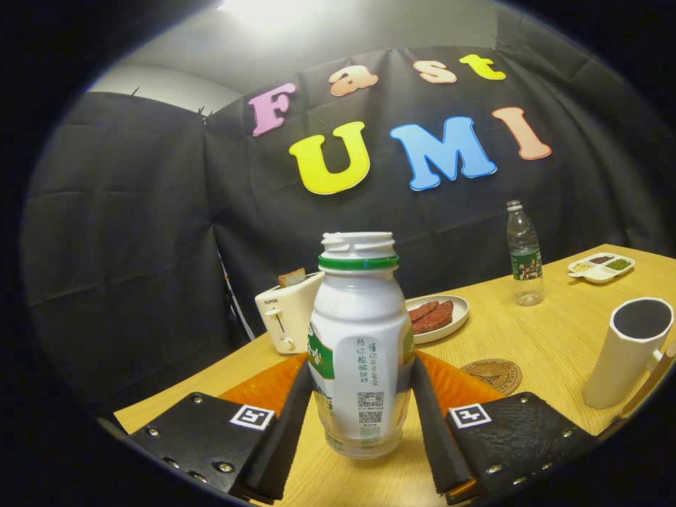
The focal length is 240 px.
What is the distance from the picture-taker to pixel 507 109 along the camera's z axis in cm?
50.4

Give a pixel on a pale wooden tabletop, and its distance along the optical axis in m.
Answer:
[546, 338], 0.192 m

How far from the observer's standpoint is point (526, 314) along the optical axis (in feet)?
0.889

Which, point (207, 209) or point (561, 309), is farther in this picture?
point (207, 209)

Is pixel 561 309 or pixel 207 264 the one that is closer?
pixel 561 309

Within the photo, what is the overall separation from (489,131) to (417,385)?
2.698 feet

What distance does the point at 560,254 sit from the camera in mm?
524

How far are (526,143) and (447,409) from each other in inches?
34.44

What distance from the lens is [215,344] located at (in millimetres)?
754

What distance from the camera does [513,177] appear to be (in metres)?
0.547

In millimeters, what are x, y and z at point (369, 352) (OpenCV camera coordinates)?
(13, 49, 92)

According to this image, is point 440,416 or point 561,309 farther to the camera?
point 561,309

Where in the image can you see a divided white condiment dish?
(601,267)

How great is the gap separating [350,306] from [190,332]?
33.69 inches

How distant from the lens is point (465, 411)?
0.055 m

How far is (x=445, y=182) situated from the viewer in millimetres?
622

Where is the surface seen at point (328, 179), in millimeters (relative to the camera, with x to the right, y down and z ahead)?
(-36, -278, 745)

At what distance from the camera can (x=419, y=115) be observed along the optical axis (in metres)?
0.612

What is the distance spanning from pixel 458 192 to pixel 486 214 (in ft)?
0.379
